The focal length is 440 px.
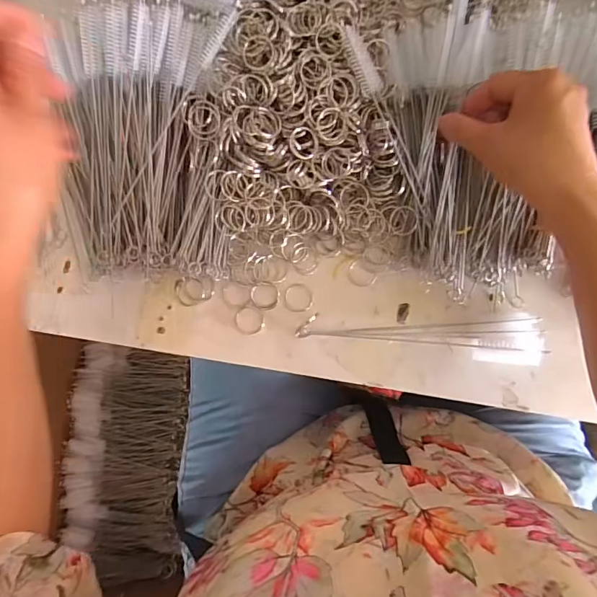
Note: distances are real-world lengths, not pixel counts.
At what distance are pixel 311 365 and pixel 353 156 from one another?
0.180 meters

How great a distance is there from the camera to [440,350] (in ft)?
1.257

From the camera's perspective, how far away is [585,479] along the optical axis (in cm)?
41.9

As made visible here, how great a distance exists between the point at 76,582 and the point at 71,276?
229 millimetres

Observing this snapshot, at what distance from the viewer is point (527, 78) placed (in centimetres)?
28.1

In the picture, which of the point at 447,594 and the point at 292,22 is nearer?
the point at 447,594

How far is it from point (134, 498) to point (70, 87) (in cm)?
80.4

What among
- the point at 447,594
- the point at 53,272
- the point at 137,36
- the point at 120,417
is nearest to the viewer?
the point at 447,594

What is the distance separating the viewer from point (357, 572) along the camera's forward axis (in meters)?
0.215

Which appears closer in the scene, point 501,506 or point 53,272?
point 501,506

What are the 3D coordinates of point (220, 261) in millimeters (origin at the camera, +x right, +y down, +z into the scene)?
(-65, -31, 367)

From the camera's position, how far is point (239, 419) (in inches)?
16.94

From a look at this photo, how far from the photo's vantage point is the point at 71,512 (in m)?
0.835

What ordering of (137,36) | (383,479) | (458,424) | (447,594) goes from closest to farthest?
(447,594) < (383,479) < (137,36) < (458,424)

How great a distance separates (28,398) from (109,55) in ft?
0.850

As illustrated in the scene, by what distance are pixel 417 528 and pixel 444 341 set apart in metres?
0.183

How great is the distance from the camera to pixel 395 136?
0.366 meters

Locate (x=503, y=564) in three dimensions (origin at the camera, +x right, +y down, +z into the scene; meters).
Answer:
(0.098, 0.127, 0.210)

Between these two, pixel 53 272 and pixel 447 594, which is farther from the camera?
pixel 53 272

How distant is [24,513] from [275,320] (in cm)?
21.4

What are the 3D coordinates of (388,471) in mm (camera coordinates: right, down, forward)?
(62, 119, 300)

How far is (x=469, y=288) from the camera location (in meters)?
0.381

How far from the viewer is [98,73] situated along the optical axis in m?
0.342
